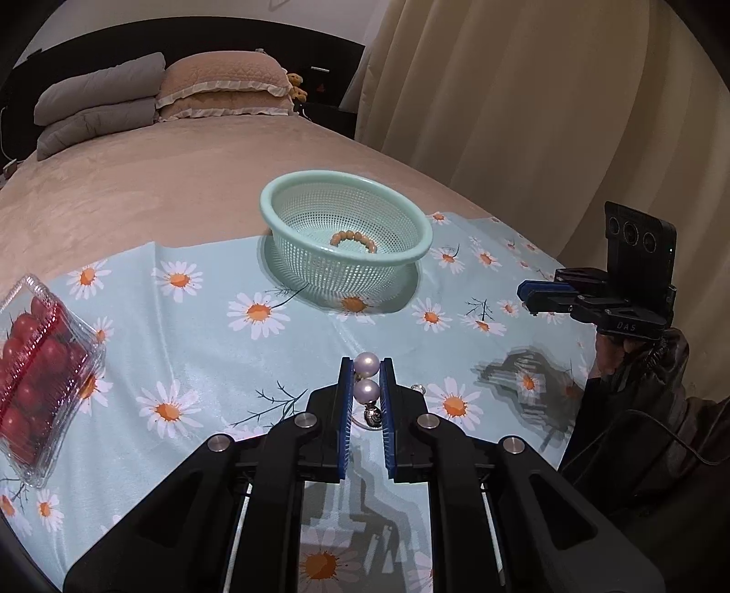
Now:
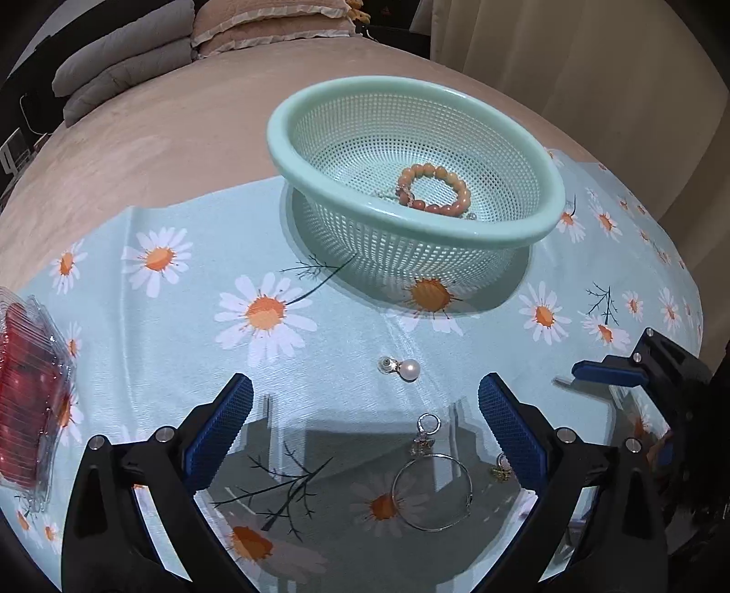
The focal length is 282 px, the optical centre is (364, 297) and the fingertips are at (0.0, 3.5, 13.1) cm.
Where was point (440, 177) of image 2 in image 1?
[357, 239]
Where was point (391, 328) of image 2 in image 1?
[332, 320]
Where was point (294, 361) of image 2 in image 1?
[279, 336]
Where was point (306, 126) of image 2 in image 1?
[280, 201]
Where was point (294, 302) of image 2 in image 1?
[275, 307]
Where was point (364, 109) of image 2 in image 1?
[311, 192]
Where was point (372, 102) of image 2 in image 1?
[318, 189]
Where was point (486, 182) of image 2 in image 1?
[387, 239]
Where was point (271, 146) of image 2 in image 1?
[263, 210]
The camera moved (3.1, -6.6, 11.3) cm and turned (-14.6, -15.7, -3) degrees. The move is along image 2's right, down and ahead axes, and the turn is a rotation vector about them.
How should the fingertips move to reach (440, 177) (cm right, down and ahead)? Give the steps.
Match in image 1: (357, 239)
Lens distortion: too large to triangulate
Estimated depth ≈ 23.9 cm
Right of the camera ≈ 7.0 cm
Down from the camera ≈ -11.1 cm
From the fingertips = (right, down, depth) - fingertips = (7.0, -11.1, 23.9) - (0.0, 3.5, 13.1) = (7.0, -14.6, 10.8) cm
Between the fingers? no
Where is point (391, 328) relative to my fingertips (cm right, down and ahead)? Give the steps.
Match in image 1: (332, 320)
Lens distortion: small
Without the rotation = (332, 320) rotated by (14.6, 15.7, 3) degrees = (411, 247)
Parallax in y = 247 - 328 = -81 px
Pixels from centre = 247 - 297 = -50 px
Depth = (focal length * move down - pixels from centre * move ahead) / parallax = (282 * (-6.6) - (-50) * 11.3) / (-81) = (-1861.2 - (-565)) / (-81) = -1296.2 / (-81) = 16.0 cm
Right of the camera = (x - centre x) * depth / focal length = (391 - 364) * 16.0 / 282 = 1.5 cm
Down from the camera = (y - centre y) * depth / focal length = (328 - 297) * 16.0 / 282 = 1.8 cm
From the fingertips = (right, down, depth) - fingertips = (1.5, 1.8, 16.0) - (0.0, 3.5, 13.1) = (1.5, -1.7, 2.9) cm
Between the fingers? no
